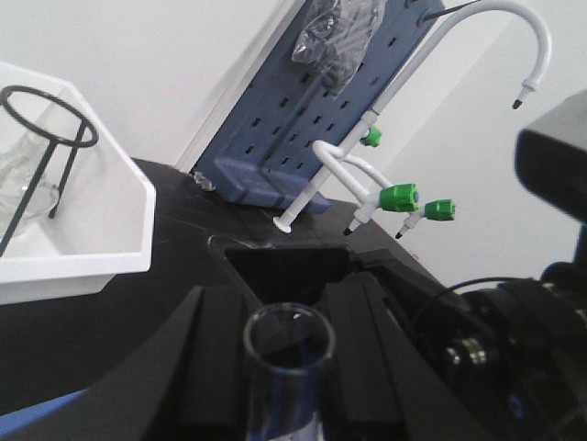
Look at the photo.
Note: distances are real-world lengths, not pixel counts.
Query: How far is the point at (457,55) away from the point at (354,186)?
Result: 0.741 metres
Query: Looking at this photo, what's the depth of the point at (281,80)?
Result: 0.785 metres
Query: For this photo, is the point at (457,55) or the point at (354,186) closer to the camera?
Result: The point at (354,186)
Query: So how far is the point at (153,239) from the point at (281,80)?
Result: 0.370 metres
